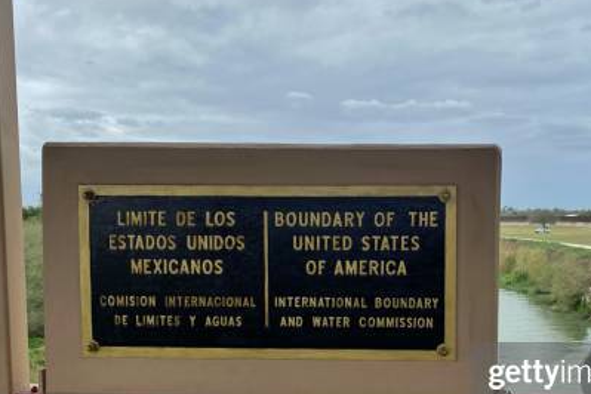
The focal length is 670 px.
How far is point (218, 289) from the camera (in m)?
1.098
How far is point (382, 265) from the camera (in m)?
1.085
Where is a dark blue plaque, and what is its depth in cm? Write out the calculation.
Location: (270, 271)
Endpoints: (83, 271), (453, 271)
Size in the image = 453 − 83 = 370 px
Actual size ≈ 60.0 cm
Depth = focal length × actual size / size in the image = 670 × 60.0 / 370 = 108.6 cm
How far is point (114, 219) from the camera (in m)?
1.088
